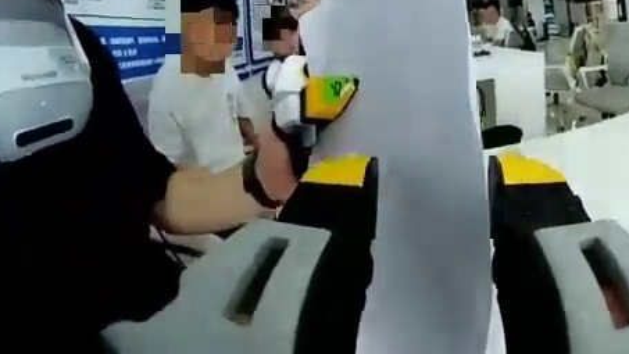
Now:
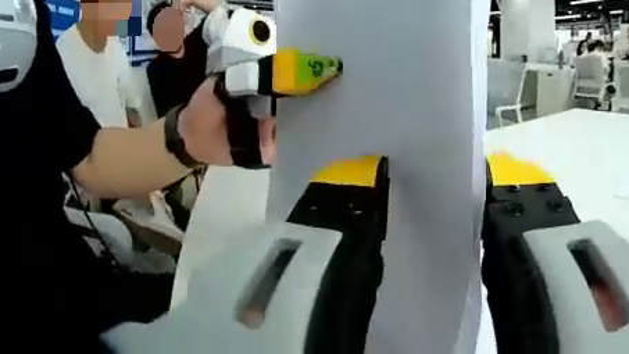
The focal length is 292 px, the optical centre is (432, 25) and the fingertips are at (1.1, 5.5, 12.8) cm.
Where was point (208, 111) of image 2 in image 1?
[275, 150]
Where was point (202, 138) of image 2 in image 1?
[274, 177]
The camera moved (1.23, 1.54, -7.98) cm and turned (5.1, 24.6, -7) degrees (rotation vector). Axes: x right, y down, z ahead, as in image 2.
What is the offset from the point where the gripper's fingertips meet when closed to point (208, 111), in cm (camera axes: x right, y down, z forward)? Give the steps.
Match in image 1: (275, 150)
Lens distortion: too large to triangulate
Depth: about 19.7 cm
Right of the camera: about -20.1 cm
Down from the camera: about 7.7 cm
Offset = (right, down, depth) - fingertips = (-20.1, 7.7, 19.7) - (1.1, 5.5, 12.8) = (-21.2, 2.2, 6.9) cm
Between the fingers? no
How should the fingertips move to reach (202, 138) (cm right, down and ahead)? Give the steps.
Match in image 1: (274, 177)
Lens distortion: too large to triangulate
Depth: about 19.4 cm
Right of the camera: about -21.5 cm
Down from the camera: about 10.5 cm
Offset = (right, down, depth) - fingertips = (-21.5, 10.5, 19.4) - (1.1, 5.5, 12.8) = (-22.6, 5.0, 6.6) cm
Between the fingers? no
